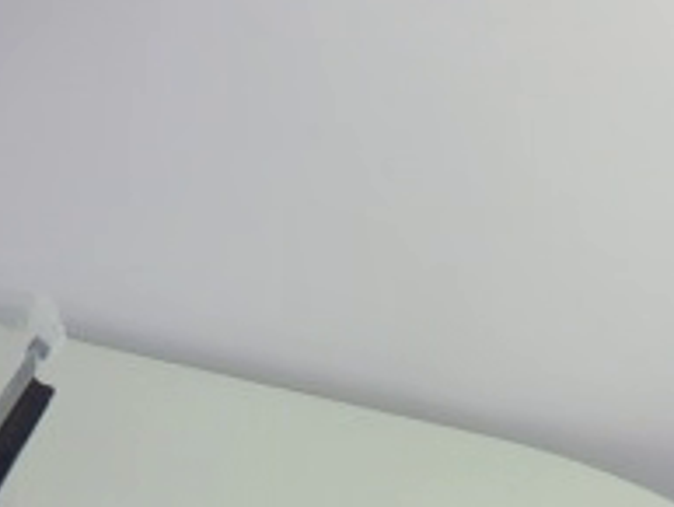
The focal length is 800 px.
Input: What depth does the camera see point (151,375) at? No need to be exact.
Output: 0.61 m
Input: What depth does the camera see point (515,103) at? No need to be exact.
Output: 0.55 m
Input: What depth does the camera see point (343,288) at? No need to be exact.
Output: 0.62 m
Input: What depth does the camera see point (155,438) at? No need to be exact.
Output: 0.55 m
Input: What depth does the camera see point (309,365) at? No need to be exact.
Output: 0.65 m
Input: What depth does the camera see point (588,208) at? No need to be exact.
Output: 0.58 m
